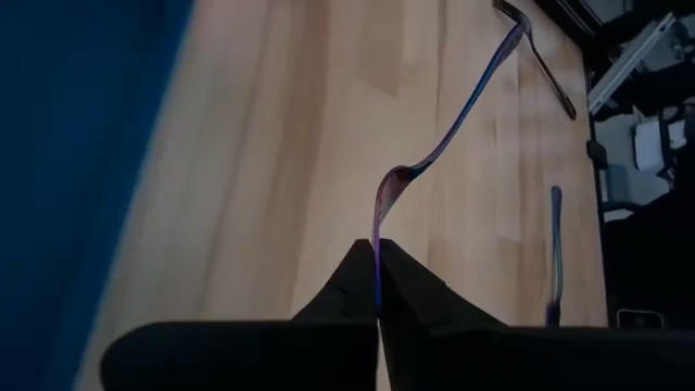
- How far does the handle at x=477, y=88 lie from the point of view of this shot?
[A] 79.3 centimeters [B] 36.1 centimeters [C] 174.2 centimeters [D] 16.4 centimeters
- [B] 36.1 centimeters
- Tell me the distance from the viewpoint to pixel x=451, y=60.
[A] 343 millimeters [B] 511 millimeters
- [A] 343 millimeters
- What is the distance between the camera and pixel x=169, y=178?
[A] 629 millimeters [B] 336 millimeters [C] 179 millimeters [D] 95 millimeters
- [C] 179 millimeters
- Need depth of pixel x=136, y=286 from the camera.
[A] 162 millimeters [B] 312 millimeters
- [A] 162 millimeters
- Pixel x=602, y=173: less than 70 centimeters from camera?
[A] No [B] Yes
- [B] Yes
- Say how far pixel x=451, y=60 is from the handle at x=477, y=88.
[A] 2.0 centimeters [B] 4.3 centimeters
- [B] 4.3 centimeters
